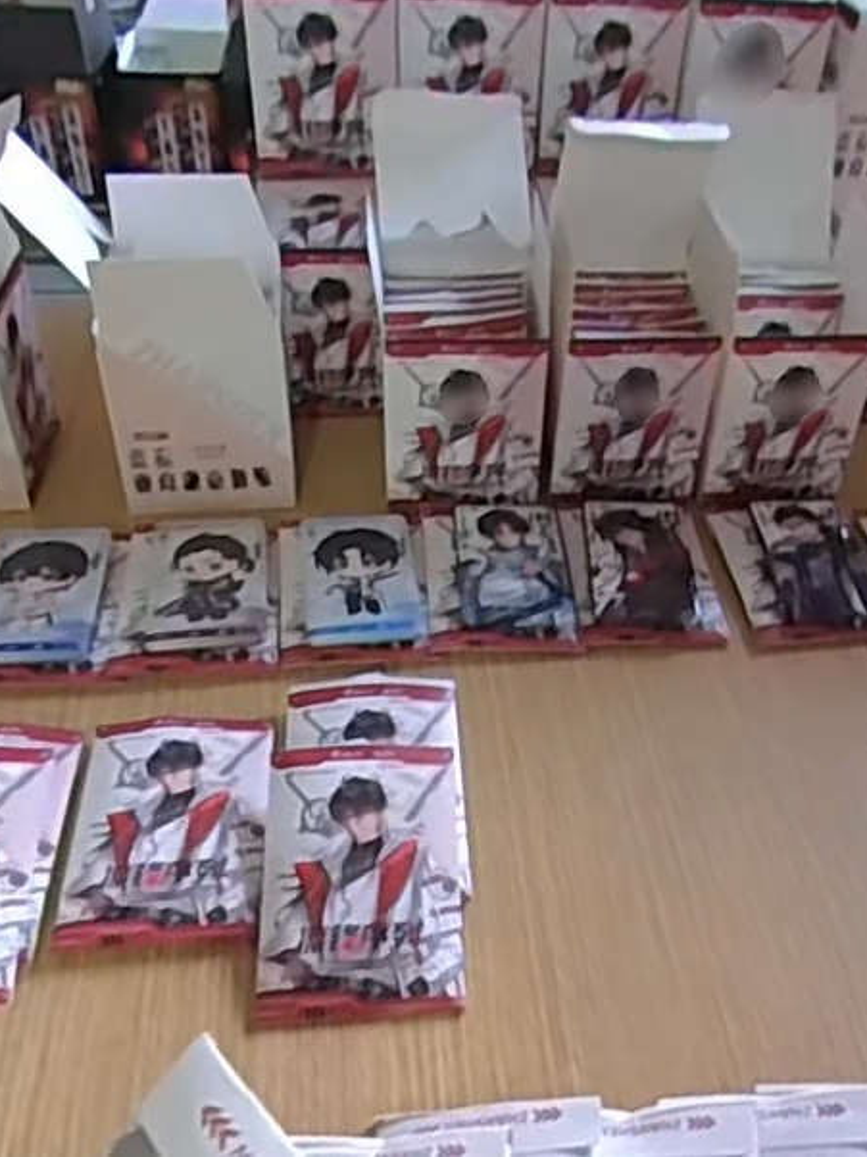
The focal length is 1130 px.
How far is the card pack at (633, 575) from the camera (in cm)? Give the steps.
Endpoints: (559, 511), (726, 641)
True size ≈ 10.8 cm
Size in pixels = √((726 − 559)² + (641 − 511)²) = 212 px
Depth = focal length × true size / size in pixels = 1130 × 10.8 / 212 = 57.6 cm
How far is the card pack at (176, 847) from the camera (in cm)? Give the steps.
Endpoints: (163, 718), (163, 943)
True size ≈ 8.8 cm
Size in pixels = 943 − 718 = 225 px
Depth = focal length × true size / size in pixels = 1130 × 8.8 / 225 = 44.2 cm
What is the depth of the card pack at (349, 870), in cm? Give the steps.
Endpoints: (361, 745), (361, 1019)
True size ≈ 10.3 cm
Size in pixels = 1019 − 745 = 274 px
Depth = focal length × true size / size in pixels = 1130 × 10.3 / 274 = 42.5 cm
